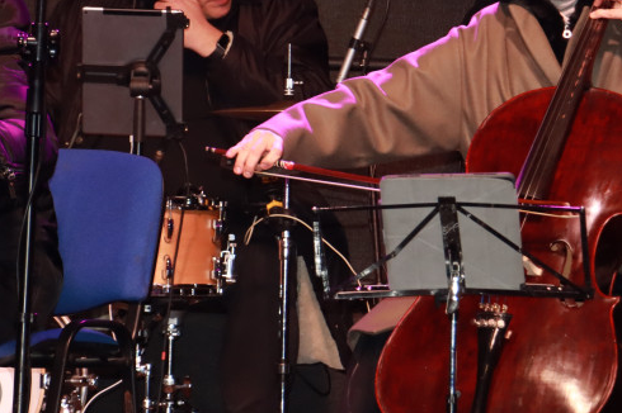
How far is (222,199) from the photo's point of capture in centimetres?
782

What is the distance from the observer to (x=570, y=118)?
508 cm

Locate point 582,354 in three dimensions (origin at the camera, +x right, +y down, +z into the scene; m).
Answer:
(0.43, 0.24, 4.60)

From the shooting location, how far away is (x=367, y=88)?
5.86m

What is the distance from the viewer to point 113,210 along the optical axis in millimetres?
5956

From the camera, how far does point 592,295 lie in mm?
4586

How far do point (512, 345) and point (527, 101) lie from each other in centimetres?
72

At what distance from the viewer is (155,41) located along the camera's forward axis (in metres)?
7.15

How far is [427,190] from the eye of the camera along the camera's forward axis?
4.42 meters

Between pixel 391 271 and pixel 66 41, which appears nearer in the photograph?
pixel 391 271

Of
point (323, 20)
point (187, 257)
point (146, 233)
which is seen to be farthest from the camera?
point (323, 20)

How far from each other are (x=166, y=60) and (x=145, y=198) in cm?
134

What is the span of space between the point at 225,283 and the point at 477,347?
2.96 meters

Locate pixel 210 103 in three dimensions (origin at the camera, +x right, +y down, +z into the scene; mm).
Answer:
(-300, -308, 8561)

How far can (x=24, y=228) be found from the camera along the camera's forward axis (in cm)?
463

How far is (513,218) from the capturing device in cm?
438

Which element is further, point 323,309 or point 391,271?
point 323,309

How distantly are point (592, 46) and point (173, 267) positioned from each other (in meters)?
2.51

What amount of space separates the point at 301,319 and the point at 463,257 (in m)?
3.90

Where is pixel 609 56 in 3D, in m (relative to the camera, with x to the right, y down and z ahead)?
(0.58, -0.29, 5.64)

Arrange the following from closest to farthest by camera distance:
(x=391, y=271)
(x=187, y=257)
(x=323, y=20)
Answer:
(x=391, y=271)
(x=187, y=257)
(x=323, y=20)

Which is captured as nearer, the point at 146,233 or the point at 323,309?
the point at 146,233

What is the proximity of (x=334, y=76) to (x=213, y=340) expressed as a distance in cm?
113
